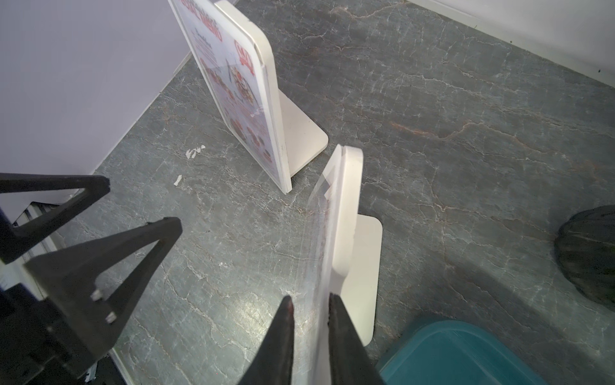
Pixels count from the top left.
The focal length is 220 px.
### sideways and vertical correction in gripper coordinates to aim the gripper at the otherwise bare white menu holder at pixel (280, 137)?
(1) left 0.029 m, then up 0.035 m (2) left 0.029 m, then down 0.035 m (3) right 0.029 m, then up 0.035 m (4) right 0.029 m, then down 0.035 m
(1) left 0.029 m, then up 0.035 m

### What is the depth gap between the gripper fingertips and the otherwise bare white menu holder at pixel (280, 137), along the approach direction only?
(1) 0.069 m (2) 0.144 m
(2) 0.144 m

